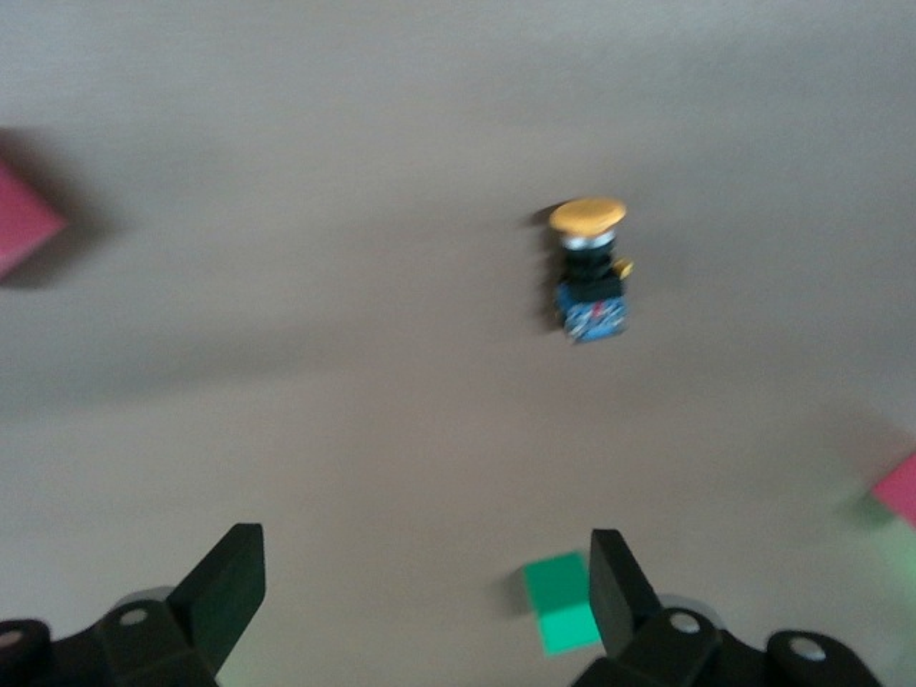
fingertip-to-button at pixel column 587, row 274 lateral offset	right by 8.3 cm
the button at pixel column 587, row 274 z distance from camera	32.2 cm
